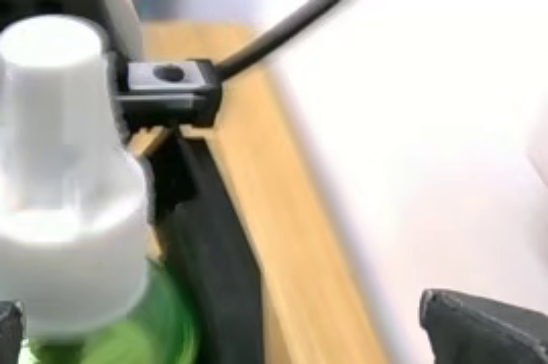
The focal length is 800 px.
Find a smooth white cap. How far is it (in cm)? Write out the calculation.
Pixel: (51, 186)
Opposite edges: (55, 17), (55, 336)
Apparent size = 336 - 17 = 319 px
Actual size: about 4.8 cm
Distance from the camera = focal length * actual size / apparent size = 800 * 4.8 / 319 = 12.0 cm
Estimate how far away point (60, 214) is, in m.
0.114
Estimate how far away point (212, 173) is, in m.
0.168
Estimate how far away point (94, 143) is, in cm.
11.3
